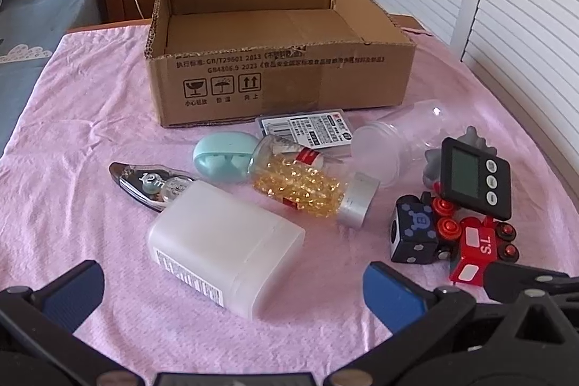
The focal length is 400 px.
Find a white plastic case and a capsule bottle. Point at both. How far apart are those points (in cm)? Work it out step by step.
White plastic case: at (223, 255), depth ~ 22.7 cm
Capsule bottle: at (308, 185), depth ~ 27.2 cm
Difference across the image ~ 6.9 cm
Depth difference = 27.2 - 22.7 = 4.5 cm
Total distance = sqrt(difference across the image**2 + depth difference**2) = sqrt(6.9**2 + 4.5**2) = 8.2 cm
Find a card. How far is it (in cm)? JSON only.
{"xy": [306, 129], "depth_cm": 35.4}
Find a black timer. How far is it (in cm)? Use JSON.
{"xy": [474, 177], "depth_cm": 26.0}
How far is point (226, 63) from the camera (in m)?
0.33
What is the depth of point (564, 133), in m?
0.46
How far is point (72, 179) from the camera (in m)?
0.33
